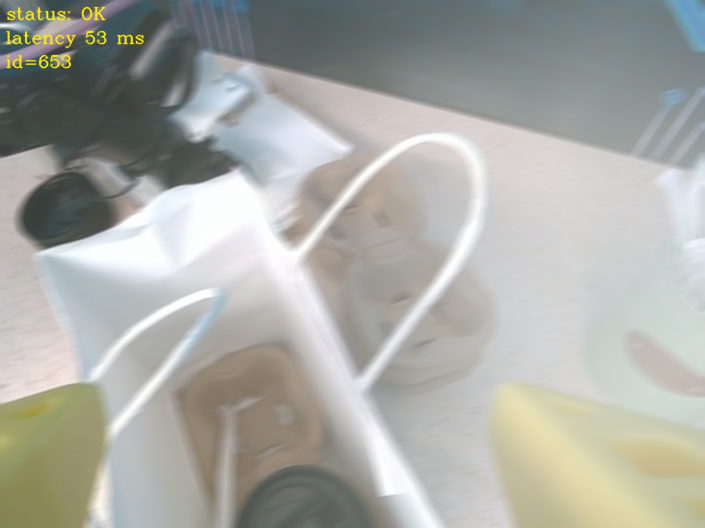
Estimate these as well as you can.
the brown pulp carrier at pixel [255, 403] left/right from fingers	1.3in left.
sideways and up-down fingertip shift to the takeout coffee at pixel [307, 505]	0.4in right and 9.1in down.
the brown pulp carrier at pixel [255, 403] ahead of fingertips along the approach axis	10.5in.
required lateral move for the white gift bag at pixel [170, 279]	Left.
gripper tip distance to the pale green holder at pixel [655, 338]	14.3in.
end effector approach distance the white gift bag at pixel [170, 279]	7.3in.
